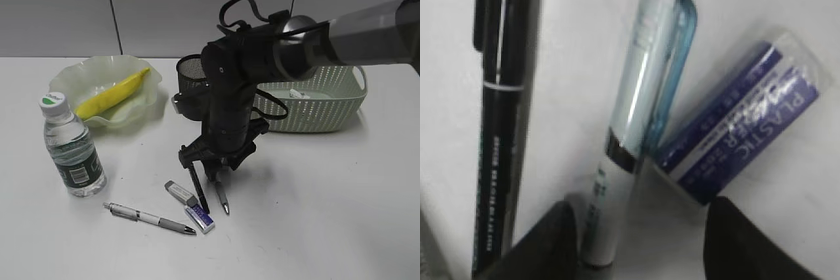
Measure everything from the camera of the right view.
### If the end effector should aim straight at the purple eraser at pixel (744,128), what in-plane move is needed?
2.6 cm right and 3.5 cm up

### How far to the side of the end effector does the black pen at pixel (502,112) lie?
3.4 cm left

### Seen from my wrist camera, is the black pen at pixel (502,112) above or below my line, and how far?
3.9 cm up

